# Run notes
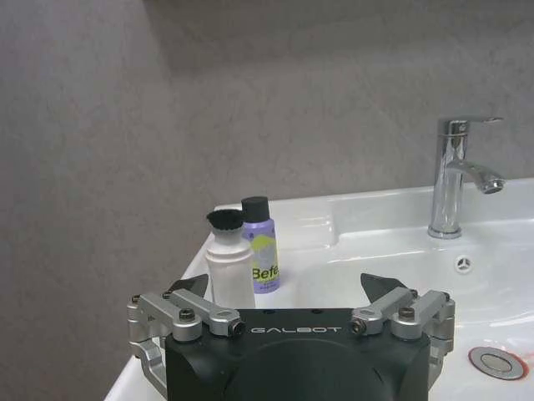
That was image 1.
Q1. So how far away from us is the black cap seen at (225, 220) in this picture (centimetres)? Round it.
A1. 27 cm

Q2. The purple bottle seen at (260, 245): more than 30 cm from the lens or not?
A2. yes

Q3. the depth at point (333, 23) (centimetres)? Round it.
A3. 54 cm

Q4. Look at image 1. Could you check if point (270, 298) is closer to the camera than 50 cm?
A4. yes

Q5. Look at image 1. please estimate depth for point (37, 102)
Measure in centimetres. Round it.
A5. 60 cm

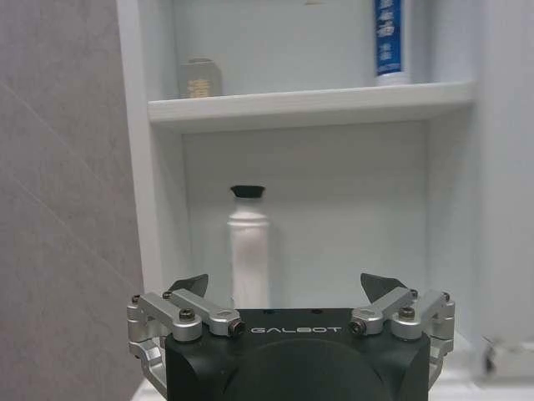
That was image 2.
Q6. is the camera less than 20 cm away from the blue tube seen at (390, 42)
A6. no

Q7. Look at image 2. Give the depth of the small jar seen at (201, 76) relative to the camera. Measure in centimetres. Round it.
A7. 31 cm

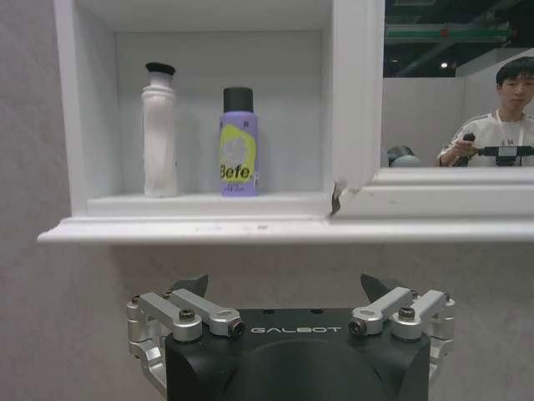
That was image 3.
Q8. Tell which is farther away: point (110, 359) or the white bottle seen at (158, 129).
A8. point (110, 359)

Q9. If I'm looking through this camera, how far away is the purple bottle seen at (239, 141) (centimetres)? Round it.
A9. 36 cm

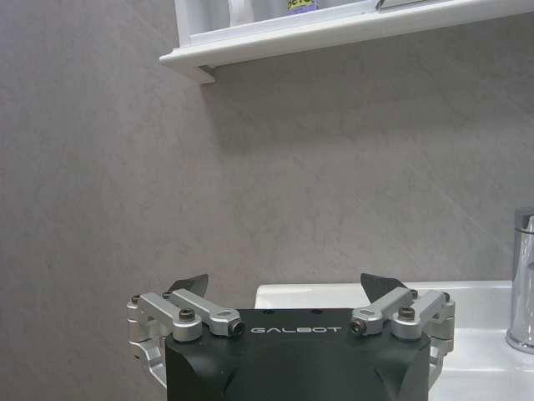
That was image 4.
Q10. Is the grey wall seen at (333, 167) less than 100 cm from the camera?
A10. yes

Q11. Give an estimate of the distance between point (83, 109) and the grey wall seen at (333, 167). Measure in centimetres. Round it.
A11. 50 cm

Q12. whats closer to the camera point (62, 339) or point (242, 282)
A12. point (242, 282)

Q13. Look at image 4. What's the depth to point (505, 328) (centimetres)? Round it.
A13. 49 cm

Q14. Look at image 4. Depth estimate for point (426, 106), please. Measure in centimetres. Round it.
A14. 50 cm

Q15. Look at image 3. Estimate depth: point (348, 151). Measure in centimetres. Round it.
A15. 33 cm

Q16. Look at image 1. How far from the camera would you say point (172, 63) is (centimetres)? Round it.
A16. 57 cm

